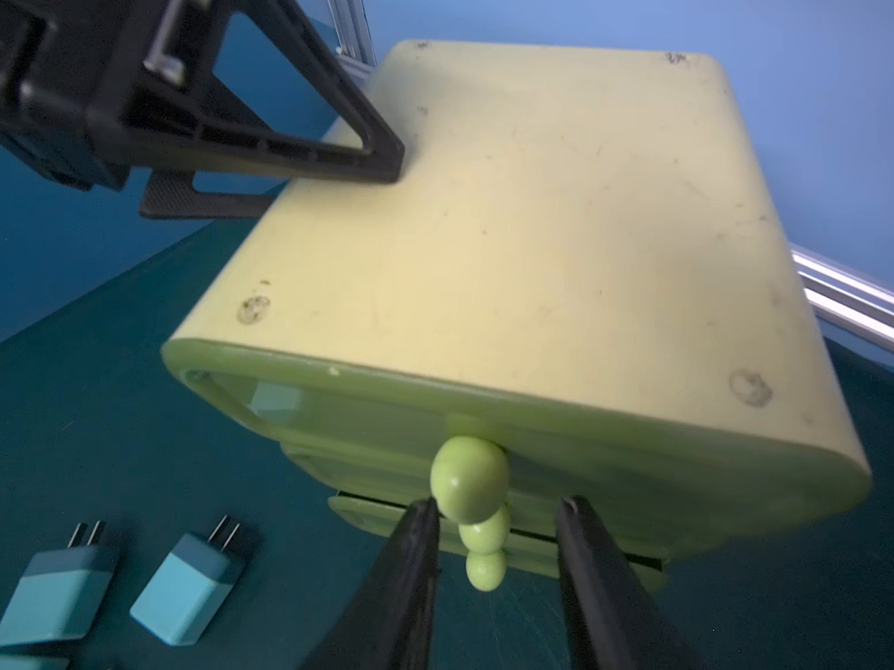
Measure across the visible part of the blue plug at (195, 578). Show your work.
Actual span: about 4.7 cm
Edges: (165, 558), (225, 598)
Span in the image = sqrt((225 - 165)^2 + (598 - 558)^2) = 72 px
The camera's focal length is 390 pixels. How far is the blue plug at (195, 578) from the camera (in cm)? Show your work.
Depth = focal length * actual span / span in the image = 390 * 4.7 / 72 = 25.5 cm
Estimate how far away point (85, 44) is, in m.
0.09
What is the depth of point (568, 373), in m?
0.10
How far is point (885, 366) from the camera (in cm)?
35.1
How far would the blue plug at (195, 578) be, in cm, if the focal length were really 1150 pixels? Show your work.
Depth = focal length * actual span / span in the image = 1150 * 4.7 / 72 = 75.1 cm
